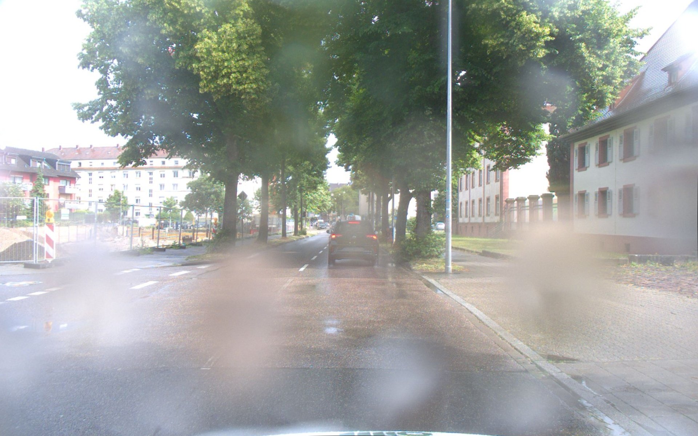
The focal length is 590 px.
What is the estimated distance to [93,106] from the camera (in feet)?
87.7

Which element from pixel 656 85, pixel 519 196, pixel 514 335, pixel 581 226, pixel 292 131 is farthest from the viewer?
pixel 519 196

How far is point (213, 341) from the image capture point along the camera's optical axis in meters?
7.19

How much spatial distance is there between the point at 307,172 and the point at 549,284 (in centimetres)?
5408

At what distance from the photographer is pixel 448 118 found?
21296mm

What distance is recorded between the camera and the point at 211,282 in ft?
47.3

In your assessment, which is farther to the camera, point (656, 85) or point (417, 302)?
point (656, 85)

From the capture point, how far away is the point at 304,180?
209 ft

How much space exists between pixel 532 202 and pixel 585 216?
10.7 m

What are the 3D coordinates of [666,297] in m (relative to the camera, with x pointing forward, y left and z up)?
(10.50, -5.57, -1.41)

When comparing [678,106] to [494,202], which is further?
[494,202]

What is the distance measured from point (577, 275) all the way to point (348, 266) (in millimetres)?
7461

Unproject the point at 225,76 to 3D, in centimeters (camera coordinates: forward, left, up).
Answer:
(1971, 435, 443)

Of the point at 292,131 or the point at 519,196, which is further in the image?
the point at 519,196

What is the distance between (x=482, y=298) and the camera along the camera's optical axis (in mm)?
10942

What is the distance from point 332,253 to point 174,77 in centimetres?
1001

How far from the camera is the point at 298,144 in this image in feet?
116

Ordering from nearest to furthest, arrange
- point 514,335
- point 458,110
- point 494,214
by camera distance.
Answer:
point 514,335, point 458,110, point 494,214

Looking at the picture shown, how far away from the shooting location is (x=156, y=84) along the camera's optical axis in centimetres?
2618

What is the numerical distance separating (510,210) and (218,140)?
35535 mm

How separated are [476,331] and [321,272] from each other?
11979 millimetres

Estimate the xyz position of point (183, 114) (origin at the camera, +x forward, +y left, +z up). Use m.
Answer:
(27.78, 8.12, 4.53)

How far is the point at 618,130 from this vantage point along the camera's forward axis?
1310 inches
